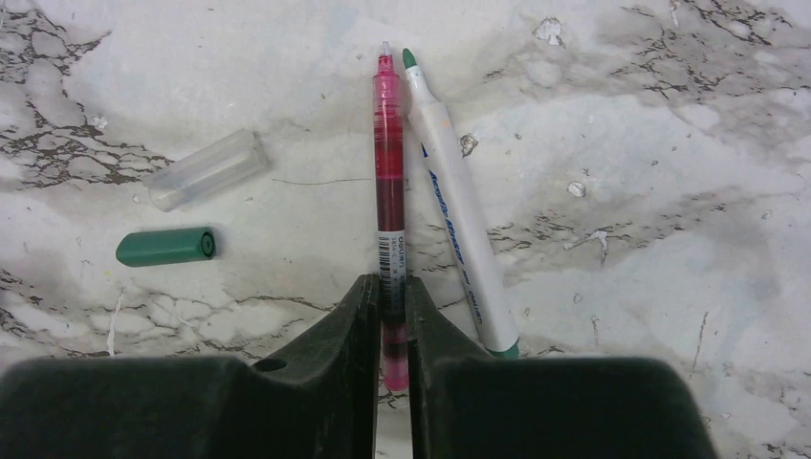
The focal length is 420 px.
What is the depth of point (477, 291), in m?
0.140
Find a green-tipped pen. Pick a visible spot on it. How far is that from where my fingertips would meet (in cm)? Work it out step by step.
Where the fingertips would meet: at (393, 284), depth ≈ 14.9 cm
Green-tipped pen: at (460, 229), depth ≈ 13.8 cm
Ahead = object depth − fingertip depth = 13.8 − 14.9 = -1.1 cm
Right of the fingertips ≈ 2.3 cm
Down from the fingertips ≈ -2.0 cm
Distance = √(ahead² + right² + down²) = √((-1.1)² + 2.3² + (-2.0)²) = 3.2 cm
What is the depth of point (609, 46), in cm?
13.6
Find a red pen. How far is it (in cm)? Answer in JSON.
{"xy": [389, 173], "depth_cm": 13.8}
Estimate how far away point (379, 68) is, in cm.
13.6
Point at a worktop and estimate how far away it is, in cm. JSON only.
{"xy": [669, 190], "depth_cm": 14.3}
